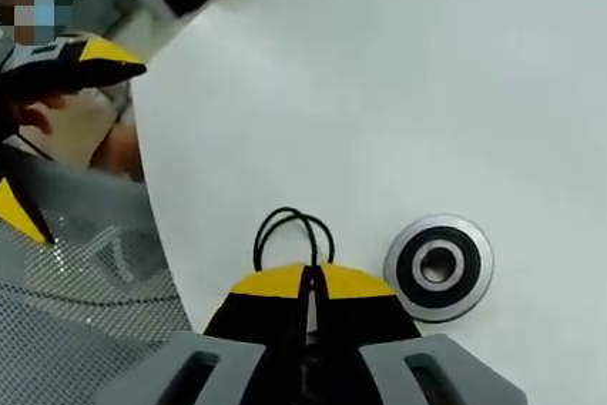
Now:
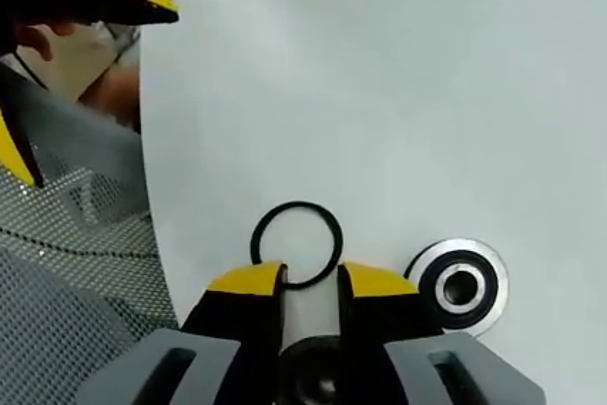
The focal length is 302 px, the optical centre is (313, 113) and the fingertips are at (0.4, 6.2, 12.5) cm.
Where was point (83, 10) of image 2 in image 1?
[67, 82]
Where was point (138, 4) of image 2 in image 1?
[111, 66]
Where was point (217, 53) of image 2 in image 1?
[199, 92]
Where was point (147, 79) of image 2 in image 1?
[143, 130]
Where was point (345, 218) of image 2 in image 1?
[329, 218]
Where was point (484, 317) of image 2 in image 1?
[468, 292]
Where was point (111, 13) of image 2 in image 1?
[96, 78]
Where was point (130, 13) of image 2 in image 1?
[107, 75]
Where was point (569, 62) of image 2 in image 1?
[532, 14]
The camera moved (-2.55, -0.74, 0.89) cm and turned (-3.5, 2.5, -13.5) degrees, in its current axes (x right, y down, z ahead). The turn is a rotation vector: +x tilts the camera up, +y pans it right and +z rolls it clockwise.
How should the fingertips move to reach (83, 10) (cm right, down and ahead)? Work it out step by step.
Match in image 1: (67, 82)
Lens distortion: too large to triangulate
Depth: about 13.5 cm
Right of the camera: about -13.9 cm
Down from the camera: about -6.2 cm
Offset = (right, down, depth) - fingertips = (-13.9, -6.2, 13.5) - (0.4, 6.2, 12.5) = (-14.3, -12.4, 1.0) cm
Between the fingers? no
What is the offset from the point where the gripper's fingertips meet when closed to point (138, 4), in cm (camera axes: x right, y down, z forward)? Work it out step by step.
Match in image 1: (111, 66)
Lens distortion: too large to triangulate
Depth: about 13.9 cm
Right of the camera: about -9.6 cm
Down from the camera: about -6.0 cm
Offset = (right, down, depth) - fingertips = (-9.6, -6.0, 13.9) - (0.4, 6.2, 12.5) = (-10.0, -12.2, 1.4) cm
Between the fingers? no
